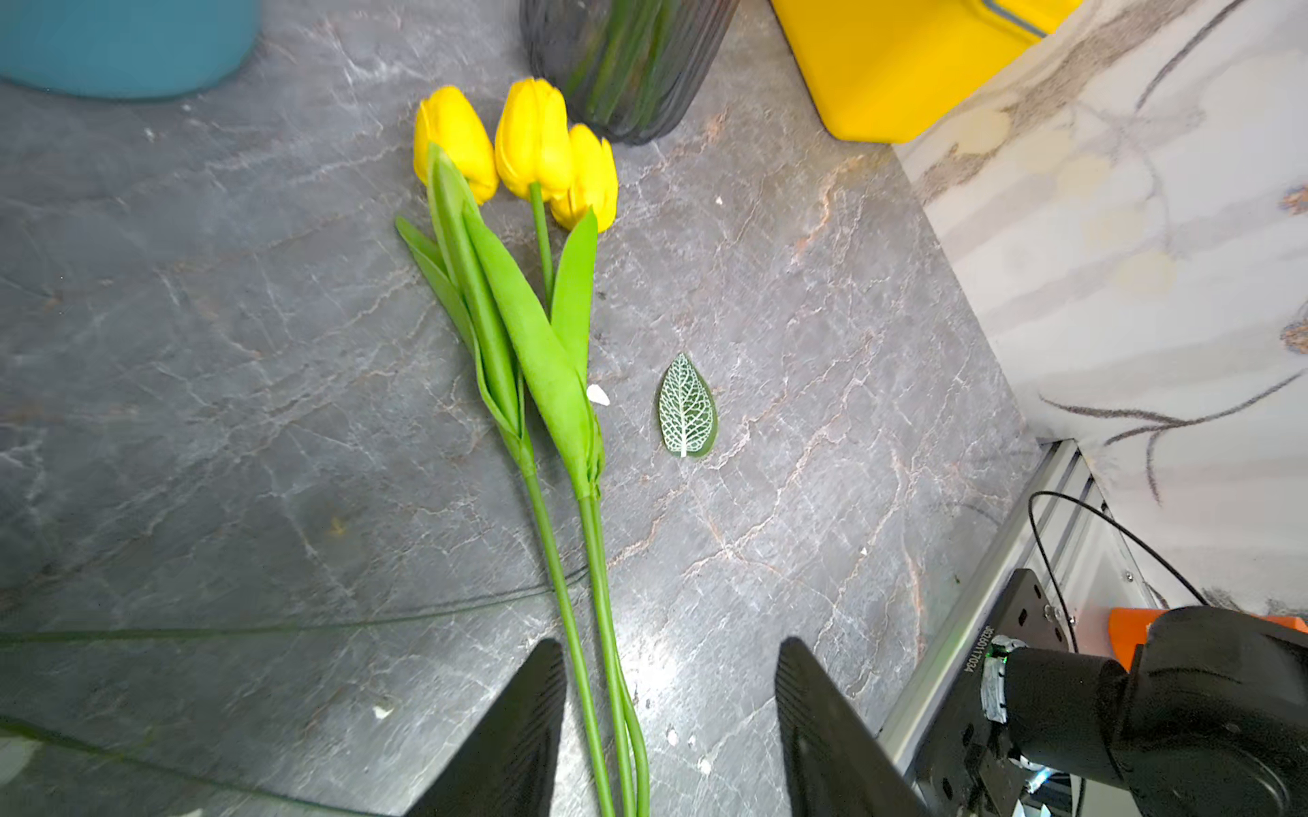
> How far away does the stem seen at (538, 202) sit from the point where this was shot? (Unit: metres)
Roughly 0.194 metres from the viewpoint.
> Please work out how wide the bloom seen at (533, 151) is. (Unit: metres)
My estimate is 0.030 metres.
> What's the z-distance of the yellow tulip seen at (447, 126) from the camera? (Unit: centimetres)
The yellow tulip seen at (447, 126) sits about 18.3 centimetres away.
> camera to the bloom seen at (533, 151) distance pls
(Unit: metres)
About 0.190 metres.
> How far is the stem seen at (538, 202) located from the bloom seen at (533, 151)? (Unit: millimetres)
Roughly 19 millimetres in a straight line.
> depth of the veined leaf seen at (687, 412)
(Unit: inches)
It's roughly 9.6 inches from the lens.
